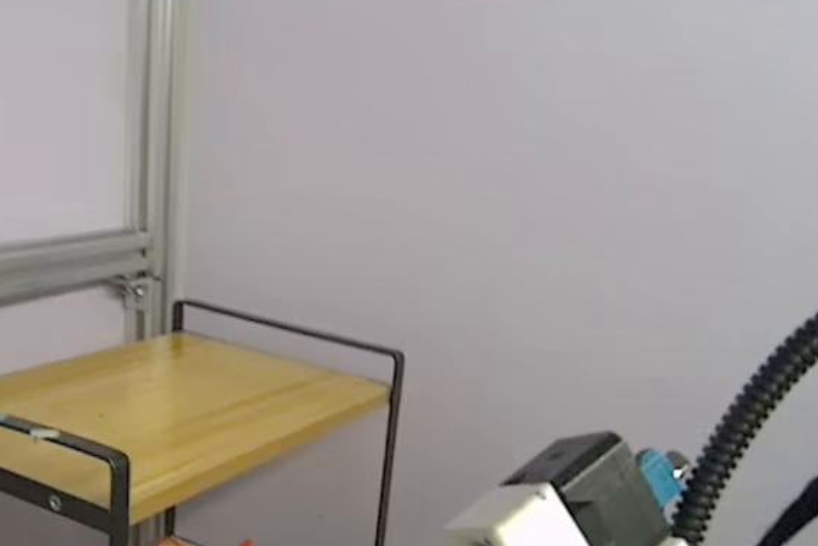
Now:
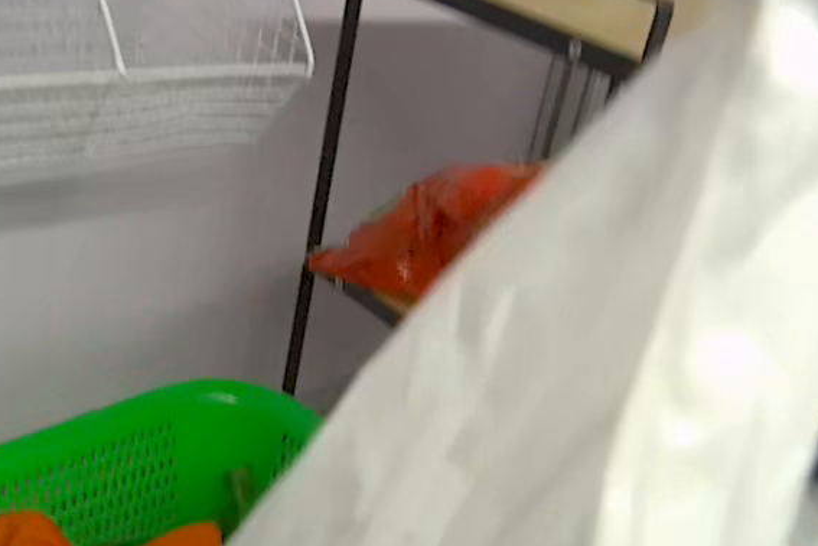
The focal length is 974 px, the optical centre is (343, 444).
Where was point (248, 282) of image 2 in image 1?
out of view
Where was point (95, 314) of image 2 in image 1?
out of view
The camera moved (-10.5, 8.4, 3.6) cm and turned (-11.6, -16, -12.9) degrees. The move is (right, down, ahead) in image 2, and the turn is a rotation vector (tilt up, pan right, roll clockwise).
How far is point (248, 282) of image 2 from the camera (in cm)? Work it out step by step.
Same point in image 1: out of view, so can't triangulate
Estimated depth ≈ 76.5 cm
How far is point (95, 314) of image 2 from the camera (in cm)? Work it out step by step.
Same point in image 1: out of view, so can't triangulate
Estimated depth ≈ 68.1 cm
